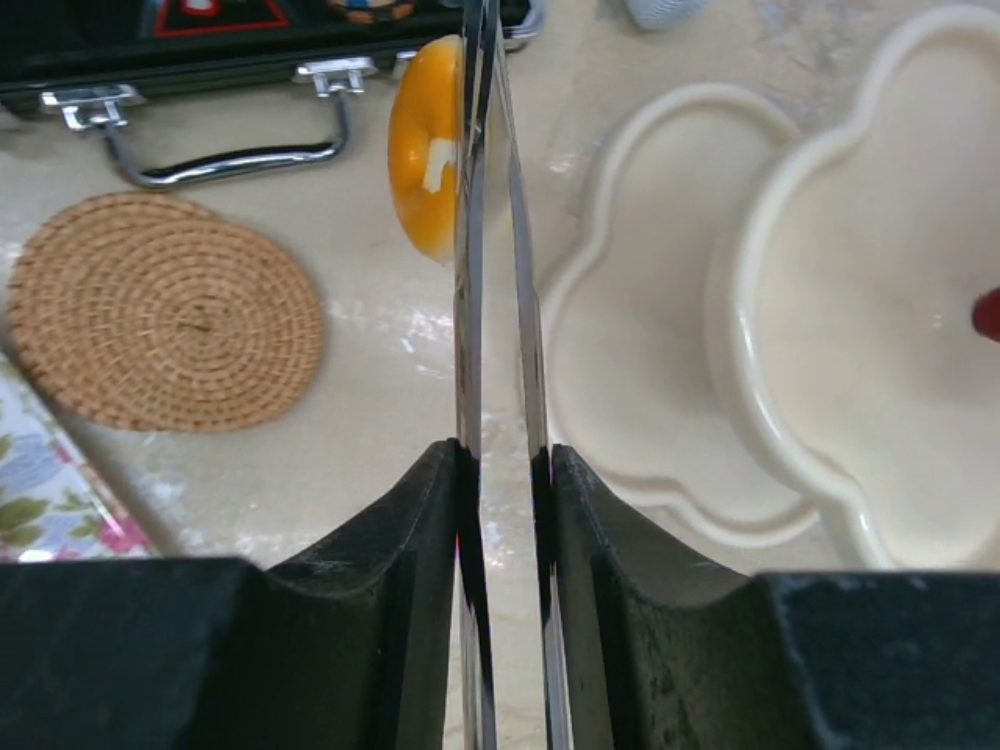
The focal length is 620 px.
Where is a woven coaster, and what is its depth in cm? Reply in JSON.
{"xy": [182, 324], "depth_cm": 27.1}
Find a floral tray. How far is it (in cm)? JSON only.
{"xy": [60, 514], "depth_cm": 27.2}
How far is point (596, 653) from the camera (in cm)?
7.2
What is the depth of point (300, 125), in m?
0.288
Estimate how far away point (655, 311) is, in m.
0.359
